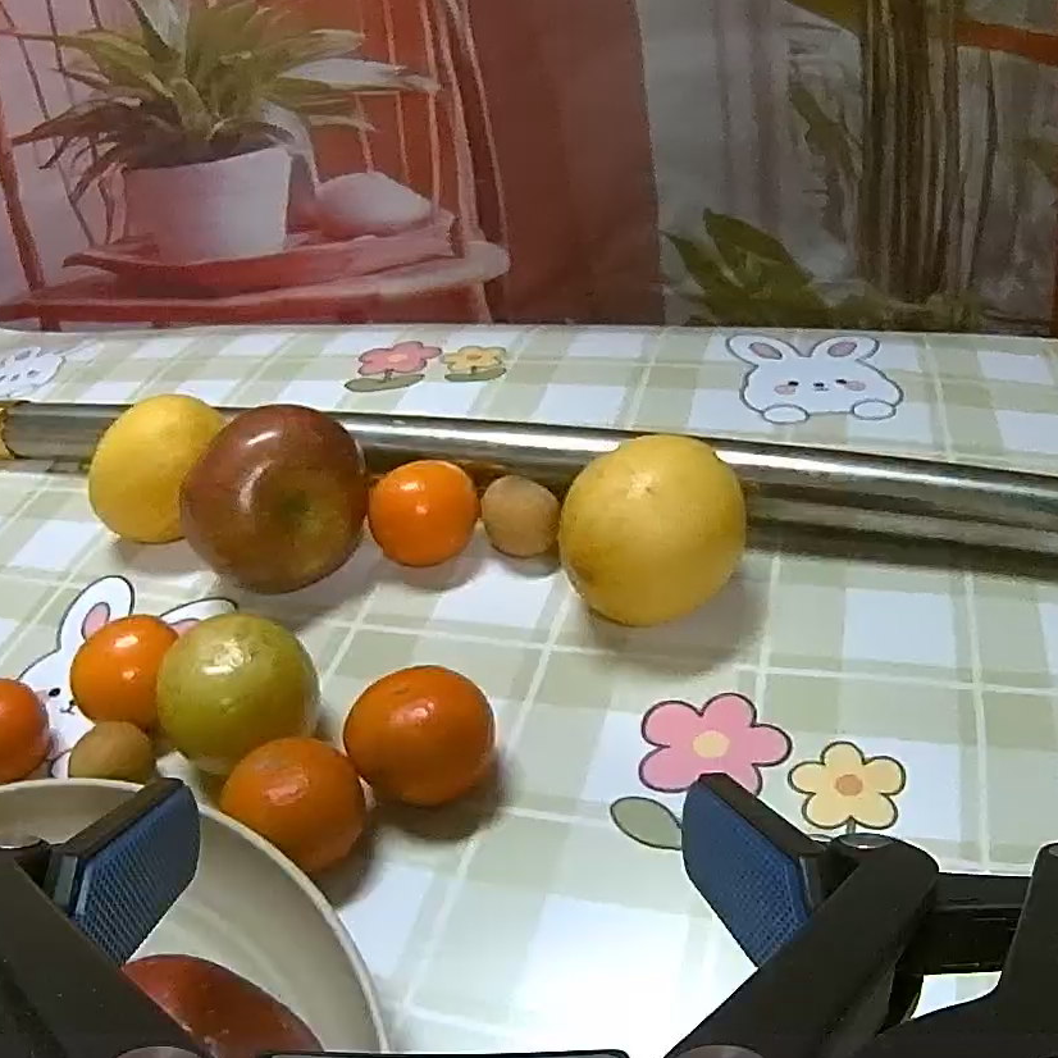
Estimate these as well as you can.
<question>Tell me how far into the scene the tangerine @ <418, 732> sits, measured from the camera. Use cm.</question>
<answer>Estimated at 24.0 cm.</answer>
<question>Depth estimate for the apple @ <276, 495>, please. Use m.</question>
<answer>0.309 m.</answer>
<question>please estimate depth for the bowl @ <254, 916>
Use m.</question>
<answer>Roughly 0.220 m from the viewpoint.</answer>
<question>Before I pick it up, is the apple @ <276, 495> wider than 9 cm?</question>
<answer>no</answer>
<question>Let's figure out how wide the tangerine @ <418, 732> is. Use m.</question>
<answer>Approximately 0.039 m.</answer>
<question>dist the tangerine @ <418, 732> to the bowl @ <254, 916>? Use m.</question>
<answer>The distance is about 0.062 m.</answer>
